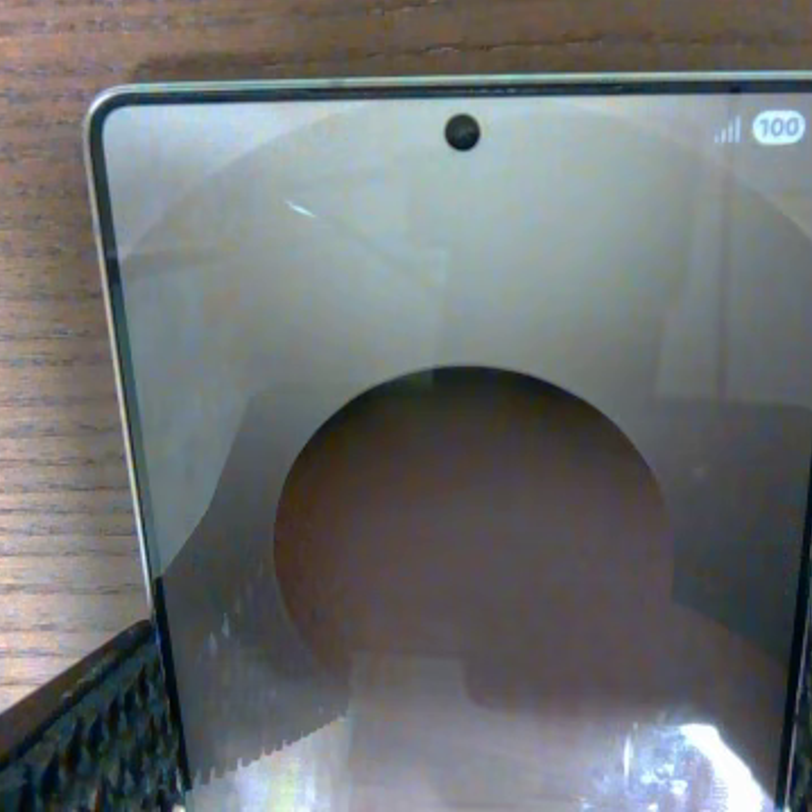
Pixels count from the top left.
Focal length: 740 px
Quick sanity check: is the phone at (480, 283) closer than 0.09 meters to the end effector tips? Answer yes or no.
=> Yes.
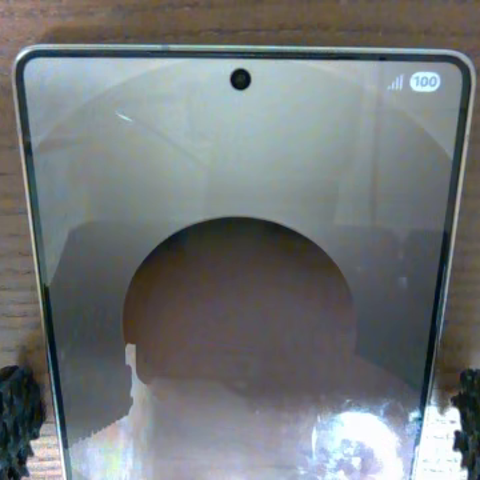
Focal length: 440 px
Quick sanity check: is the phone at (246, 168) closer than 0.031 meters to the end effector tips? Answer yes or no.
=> No.
